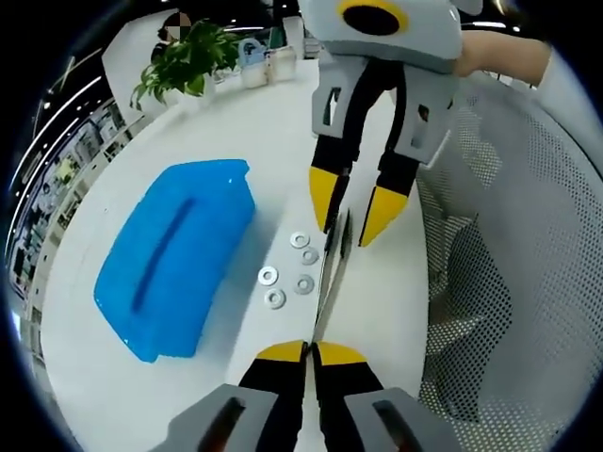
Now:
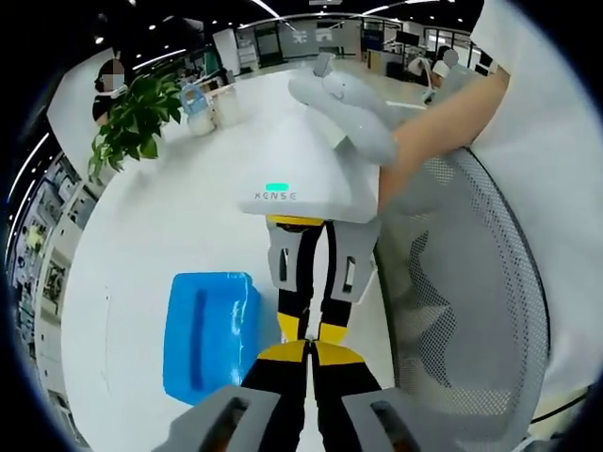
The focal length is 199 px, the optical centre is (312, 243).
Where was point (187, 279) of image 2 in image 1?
[176, 170]
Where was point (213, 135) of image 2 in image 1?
[264, 88]
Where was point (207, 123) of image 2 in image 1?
[260, 76]
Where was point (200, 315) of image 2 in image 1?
[177, 225]
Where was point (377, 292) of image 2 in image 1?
[422, 241]
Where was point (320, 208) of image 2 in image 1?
moved
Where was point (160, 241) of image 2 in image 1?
[176, 159]
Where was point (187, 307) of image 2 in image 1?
[166, 208]
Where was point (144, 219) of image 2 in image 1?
[170, 144]
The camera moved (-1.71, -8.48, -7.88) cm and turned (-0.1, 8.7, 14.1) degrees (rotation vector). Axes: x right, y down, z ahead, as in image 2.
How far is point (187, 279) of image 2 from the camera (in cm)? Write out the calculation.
Match in image 1: (176, 170)
Lens distortion: too large to triangulate
Depth by eye ~ 22.5 cm
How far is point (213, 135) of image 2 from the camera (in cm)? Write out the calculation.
Match in image 1: (264, 88)
Lens distortion: too large to triangulate
Depth by eye ~ 53.2 cm
